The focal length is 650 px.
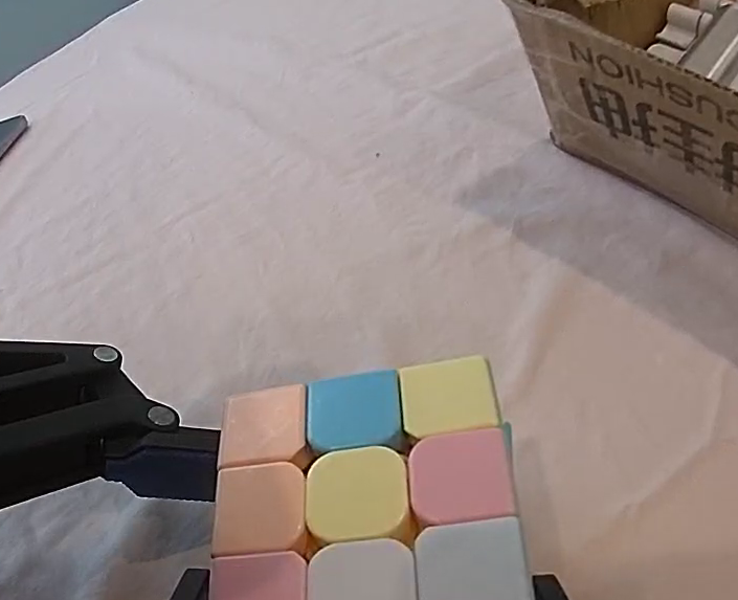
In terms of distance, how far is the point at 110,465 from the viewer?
13.8 cm

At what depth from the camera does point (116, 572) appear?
16.3cm

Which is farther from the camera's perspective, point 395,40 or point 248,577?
point 395,40

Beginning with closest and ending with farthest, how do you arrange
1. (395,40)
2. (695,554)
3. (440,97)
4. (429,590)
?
1. (429,590)
2. (695,554)
3. (440,97)
4. (395,40)

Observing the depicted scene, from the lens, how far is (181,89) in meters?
0.381

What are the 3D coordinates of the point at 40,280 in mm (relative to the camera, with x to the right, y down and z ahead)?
(-150, -14, 270)

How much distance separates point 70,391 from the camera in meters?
0.149

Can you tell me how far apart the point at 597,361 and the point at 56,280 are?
8.93 inches

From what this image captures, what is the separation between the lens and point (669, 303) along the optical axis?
0.649 feet

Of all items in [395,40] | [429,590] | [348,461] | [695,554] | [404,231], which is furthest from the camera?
[395,40]

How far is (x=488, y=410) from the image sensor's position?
11.5cm

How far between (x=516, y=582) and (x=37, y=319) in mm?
233

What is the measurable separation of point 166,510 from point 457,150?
190mm

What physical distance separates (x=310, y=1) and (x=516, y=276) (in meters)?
0.340

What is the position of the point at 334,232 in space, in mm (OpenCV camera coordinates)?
(-13, -26, 250)

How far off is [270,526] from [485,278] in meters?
0.134

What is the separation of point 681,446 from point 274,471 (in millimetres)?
115

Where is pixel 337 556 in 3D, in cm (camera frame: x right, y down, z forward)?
(-0.5, 4.2, 10.0)

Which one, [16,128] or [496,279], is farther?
[16,128]

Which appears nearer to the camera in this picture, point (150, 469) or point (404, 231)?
point (150, 469)

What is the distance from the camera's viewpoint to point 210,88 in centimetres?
37.3

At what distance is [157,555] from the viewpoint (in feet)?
0.541

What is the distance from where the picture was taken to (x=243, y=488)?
11.4cm
